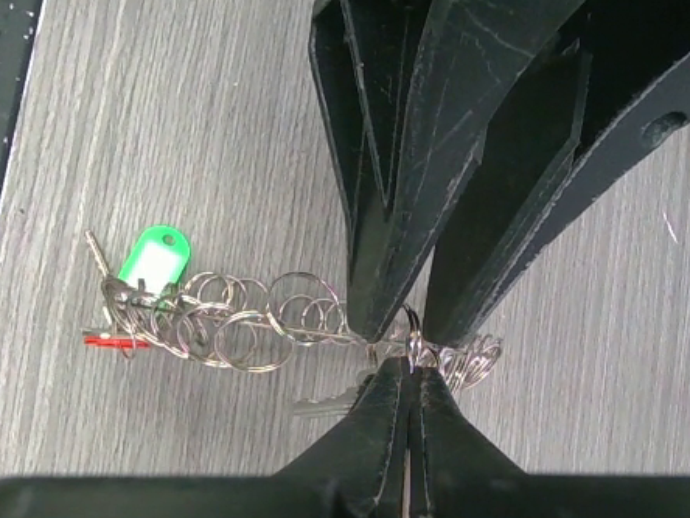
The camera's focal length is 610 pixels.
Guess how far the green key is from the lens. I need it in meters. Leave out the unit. 0.271
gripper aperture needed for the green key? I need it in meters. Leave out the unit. 0.023
